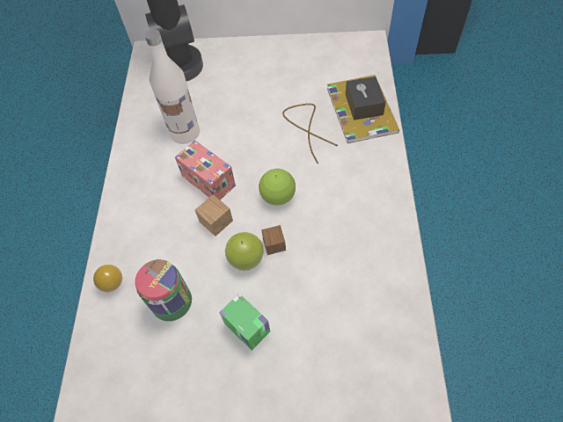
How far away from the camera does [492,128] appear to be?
6.542ft

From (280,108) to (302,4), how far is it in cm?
30.1

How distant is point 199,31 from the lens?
4.569 ft

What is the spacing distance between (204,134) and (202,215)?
0.274 m

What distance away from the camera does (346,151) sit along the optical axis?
1184mm

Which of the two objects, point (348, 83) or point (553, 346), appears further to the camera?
point (553, 346)

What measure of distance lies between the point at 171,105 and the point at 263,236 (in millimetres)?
361

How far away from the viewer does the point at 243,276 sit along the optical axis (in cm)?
103.2

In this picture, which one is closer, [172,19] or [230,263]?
[230,263]

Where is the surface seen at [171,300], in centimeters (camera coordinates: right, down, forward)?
(-20.2, 16.4, 90.6)

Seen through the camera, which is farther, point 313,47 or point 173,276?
point 313,47

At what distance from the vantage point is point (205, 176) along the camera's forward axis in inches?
42.15

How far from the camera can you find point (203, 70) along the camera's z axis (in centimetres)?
134.7

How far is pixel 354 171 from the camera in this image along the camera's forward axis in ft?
3.782

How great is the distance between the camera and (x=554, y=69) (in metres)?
2.141

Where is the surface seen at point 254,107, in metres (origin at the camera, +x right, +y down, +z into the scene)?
(-0.069, -0.266, 1.269)

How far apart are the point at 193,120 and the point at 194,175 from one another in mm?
165
